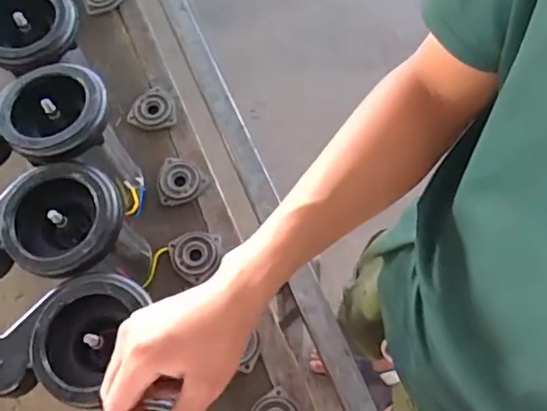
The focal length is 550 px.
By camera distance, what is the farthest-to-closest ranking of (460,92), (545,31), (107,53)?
(107,53)
(460,92)
(545,31)

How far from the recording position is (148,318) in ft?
1.357

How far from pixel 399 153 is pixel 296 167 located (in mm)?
1740

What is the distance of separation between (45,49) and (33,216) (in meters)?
0.205

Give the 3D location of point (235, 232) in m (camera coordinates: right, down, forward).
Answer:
(-0.053, 0.037, 0.752)

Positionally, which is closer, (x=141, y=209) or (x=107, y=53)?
(x=141, y=209)

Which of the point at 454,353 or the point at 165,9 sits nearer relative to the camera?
the point at 454,353

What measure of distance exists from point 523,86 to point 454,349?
24.3 cm

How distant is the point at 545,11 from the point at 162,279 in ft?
1.789

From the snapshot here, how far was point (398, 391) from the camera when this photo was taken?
62.7 cm

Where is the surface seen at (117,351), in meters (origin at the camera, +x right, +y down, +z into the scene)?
(-0.114, 0.106, 0.401)

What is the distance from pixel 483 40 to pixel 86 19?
693 mm

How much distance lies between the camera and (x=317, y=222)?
0.435 m

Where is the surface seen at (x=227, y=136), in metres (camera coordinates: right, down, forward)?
(-0.068, -0.100, 0.803)

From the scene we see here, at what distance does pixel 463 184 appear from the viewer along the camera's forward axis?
0.415 metres

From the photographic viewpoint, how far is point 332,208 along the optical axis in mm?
442

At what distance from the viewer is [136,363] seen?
0.372 metres

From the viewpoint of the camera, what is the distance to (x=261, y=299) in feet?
1.346

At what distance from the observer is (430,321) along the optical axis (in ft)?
1.656

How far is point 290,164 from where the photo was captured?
2.192 metres

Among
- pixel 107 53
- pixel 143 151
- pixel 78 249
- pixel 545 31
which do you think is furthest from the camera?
pixel 107 53

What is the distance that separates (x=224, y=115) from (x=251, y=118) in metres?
1.132
